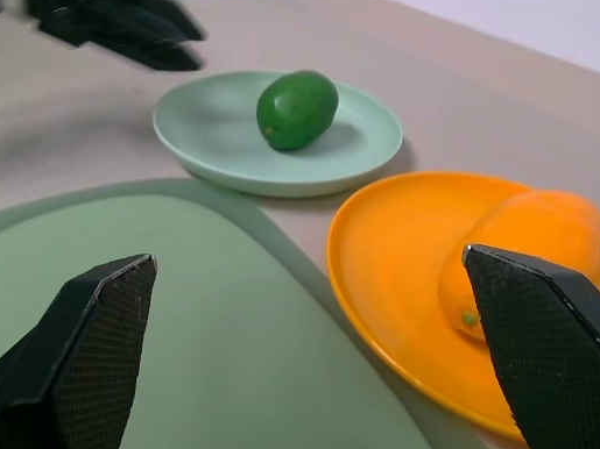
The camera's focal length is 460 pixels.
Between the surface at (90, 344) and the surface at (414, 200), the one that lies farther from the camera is the surface at (414, 200).
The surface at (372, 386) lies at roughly 19.8 cm from the camera.
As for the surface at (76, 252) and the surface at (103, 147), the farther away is the surface at (103, 147).
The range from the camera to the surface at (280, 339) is 21.1 cm.
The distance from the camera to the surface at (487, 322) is 9.5 cm.
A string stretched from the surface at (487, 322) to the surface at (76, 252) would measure 21.2 cm.
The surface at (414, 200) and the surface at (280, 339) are 14.3 cm apart.
